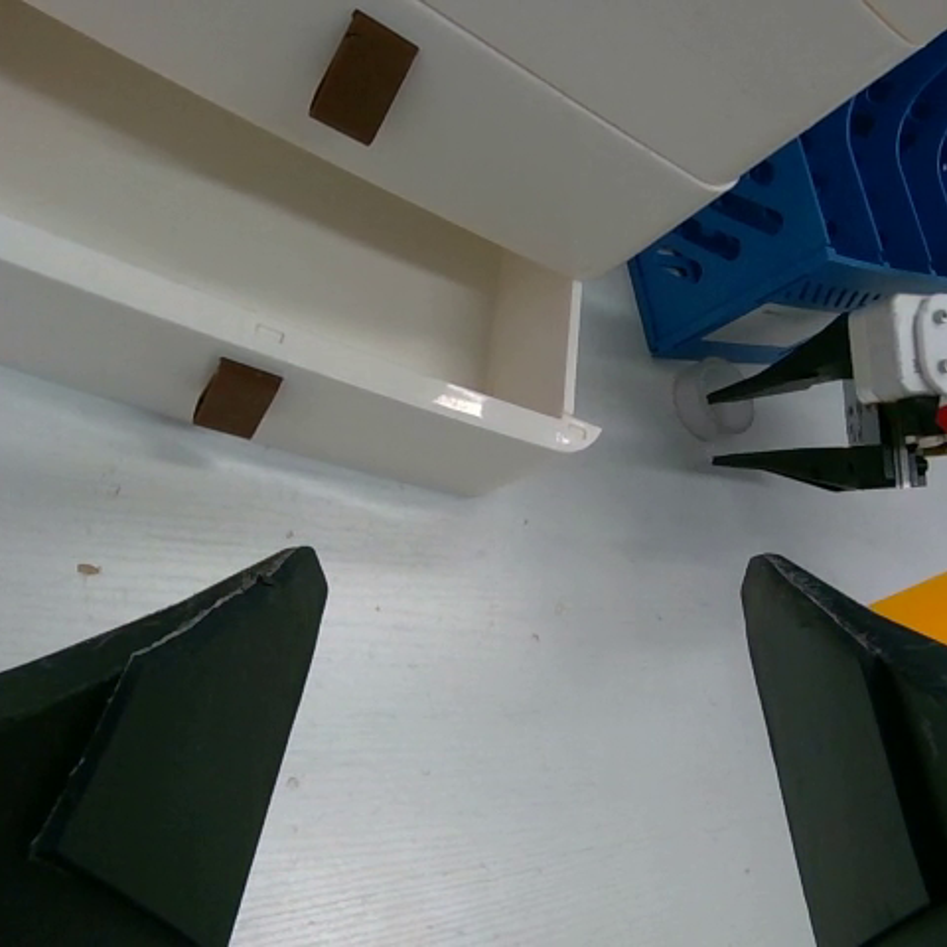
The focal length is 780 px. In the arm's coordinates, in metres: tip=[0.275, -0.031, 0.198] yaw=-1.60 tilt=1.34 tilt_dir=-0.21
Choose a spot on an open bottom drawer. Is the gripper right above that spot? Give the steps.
Open bottom drawer: at (336, 375)
Spot straight below the gripper: (250, 676)
Error right in the image ≈ -0.009 m, after correcting for the viewing angle (in raw pixels, the point is right of the landing spot)
Error up in the image ≈ 0.088 m
Image right, in the arm's axes = (cos(yaw), sin(yaw)) = (cos(-1.60), sin(-1.60)) = (-0.029, -1.000)
Image up, in the arm's axes = (-sin(yaw), cos(yaw)) = (1.000, -0.029)
Move = error right × image right + error up × image up = -0.009 × (-0.029, -1.000) + 0.088 × (1.000, -0.029) = (0.088, 0.006) m
Target = tip + move = (0.275, -0.031) + (0.088, 0.006) = (0.363, -0.025) m
Length of the move = √(0.088² + 0.006²) = 0.088 m
Lined up (within 0.02 m)? 0.088 ≥ 0.02, so no
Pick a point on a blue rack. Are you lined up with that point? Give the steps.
Blue rack: at (869, 198)
Spot straight below the gripper: (250, 676)
Error right in the image ≈ 0.273 m
Error up in the image ≈ 0.283 m
Image right, in the arm's axes = (cos(yaw), sin(yaw)) = (cos(-1.60), sin(-1.60)) = (-0.029, -1.000)
Image up, in the arm's axes = (-sin(yaw), cos(yaw)) = (1.000, -0.029)
Move = error right × image right + error up × image up = 0.273 × (-0.029, -1.000) + 0.283 × (1.000, -0.029) = (0.275, -0.281) m
Target = tip + move = (0.275, -0.031) + (0.275, -0.281) = (0.550, -0.312) m
Length of the move = √(0.275² + (-0.281)²) = 0.393 m
Lined up (within 0.02 m)? 0.393 ≥ 0.02, so no
